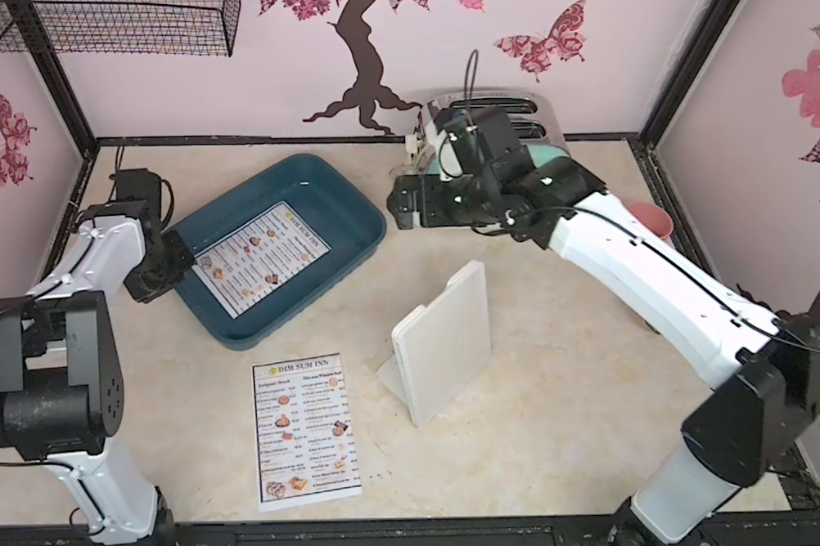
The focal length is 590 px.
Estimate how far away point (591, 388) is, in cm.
91.0
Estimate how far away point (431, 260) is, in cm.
104.8
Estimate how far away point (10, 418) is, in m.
0.48
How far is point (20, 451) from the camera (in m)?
0.49
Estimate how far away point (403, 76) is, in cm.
118.6
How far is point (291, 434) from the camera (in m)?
0.86
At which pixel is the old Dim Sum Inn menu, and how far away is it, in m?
(304, 423), 0.871 m
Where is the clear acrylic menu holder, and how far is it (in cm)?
(441, 347), 76.6 cm
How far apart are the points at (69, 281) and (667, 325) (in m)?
0.52
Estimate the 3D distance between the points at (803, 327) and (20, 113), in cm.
111.1
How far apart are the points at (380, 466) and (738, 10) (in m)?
0.95
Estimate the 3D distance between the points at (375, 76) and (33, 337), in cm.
81.6
